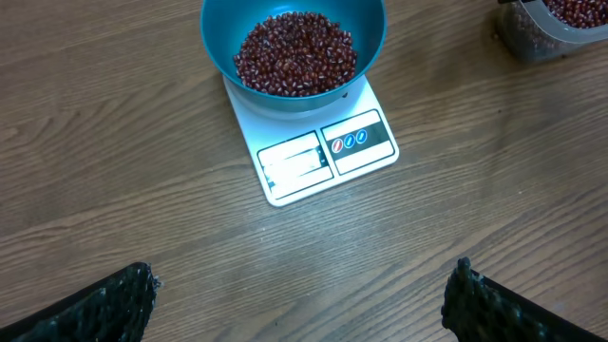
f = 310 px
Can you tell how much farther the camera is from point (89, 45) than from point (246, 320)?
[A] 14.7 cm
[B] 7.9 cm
B

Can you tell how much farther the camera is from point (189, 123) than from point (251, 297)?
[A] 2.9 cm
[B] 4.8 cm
B

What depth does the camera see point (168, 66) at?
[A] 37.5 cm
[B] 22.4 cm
A

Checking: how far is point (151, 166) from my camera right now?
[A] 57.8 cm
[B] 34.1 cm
B

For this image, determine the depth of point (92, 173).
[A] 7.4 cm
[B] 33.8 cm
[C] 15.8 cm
B

